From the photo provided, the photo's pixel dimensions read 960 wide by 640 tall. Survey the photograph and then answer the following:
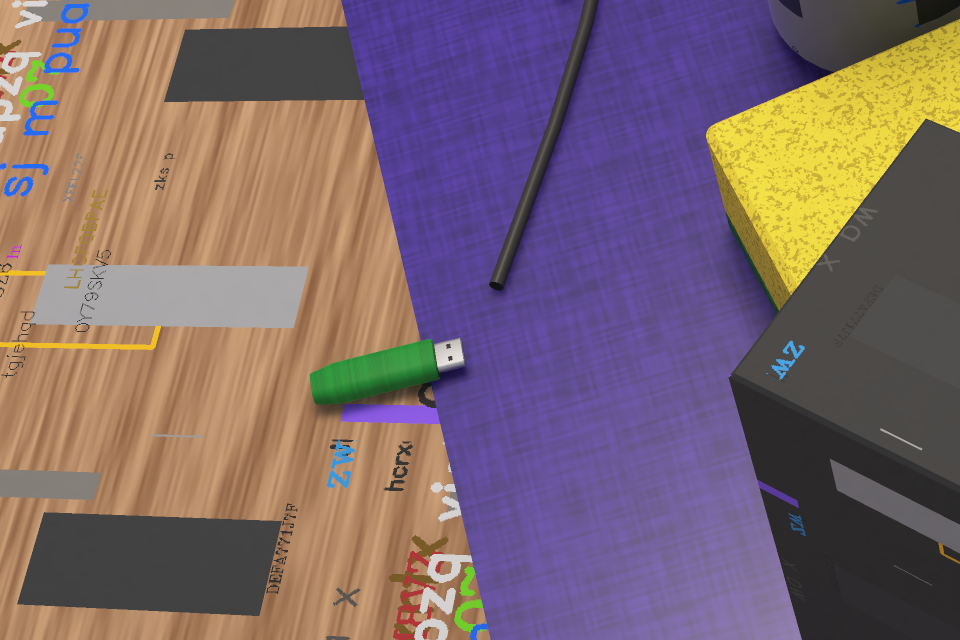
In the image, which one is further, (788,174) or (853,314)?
(788,174)

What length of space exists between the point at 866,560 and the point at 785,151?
0.165m

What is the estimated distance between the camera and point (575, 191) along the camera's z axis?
0.658m

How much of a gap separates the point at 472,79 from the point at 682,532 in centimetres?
15.2

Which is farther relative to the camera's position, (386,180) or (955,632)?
(386,180)

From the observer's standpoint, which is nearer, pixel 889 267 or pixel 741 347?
pixel 889 267

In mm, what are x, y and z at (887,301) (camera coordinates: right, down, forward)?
(68, -3, 435)

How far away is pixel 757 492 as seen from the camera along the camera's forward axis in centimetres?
59.7

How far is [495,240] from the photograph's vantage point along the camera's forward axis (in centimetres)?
65.5

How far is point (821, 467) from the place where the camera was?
43.9 centimetres

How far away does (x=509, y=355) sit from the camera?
63.5 cm

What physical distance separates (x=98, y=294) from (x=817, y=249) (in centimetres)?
19.7

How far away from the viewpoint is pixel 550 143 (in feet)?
2.180

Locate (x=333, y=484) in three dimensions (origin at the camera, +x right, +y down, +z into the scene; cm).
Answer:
(-3.5, 3.9, 62.6)

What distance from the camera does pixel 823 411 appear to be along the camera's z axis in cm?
42.6

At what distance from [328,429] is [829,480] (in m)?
0.217

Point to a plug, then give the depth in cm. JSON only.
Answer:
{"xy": [385, 371], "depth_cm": 63.2}

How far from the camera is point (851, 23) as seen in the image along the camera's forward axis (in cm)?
63.3
